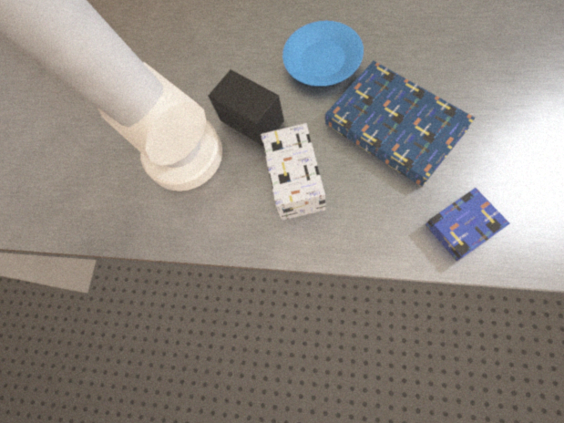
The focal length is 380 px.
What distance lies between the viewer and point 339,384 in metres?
1.159

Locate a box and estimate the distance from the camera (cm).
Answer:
(293,171), 55.5 cm

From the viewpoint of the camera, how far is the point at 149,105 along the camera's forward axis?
0.476 metres

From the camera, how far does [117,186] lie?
66.2cm

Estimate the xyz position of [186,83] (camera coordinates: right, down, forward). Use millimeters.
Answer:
(-183, -245, 719)

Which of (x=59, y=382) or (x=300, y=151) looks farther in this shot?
(x=59, y=382)

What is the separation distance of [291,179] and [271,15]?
15.67 inches

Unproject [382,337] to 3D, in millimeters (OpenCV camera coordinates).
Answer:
(319, 400, 1188)

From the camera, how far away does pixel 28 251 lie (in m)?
0.642

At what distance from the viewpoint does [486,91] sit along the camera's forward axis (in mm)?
634

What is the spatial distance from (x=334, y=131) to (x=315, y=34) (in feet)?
0.680

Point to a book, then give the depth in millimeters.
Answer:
(398, 122), 601 millimeters

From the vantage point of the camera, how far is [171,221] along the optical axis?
2.058ft

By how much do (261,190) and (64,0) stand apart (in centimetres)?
36.5

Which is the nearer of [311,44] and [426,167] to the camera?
[426,167]

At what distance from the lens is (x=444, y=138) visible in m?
0.583

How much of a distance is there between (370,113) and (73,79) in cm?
42.5

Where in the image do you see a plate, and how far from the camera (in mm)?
(323, 53), 697 mm

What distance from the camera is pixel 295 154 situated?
1.850 feet

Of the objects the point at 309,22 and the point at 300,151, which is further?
the point at 309,22
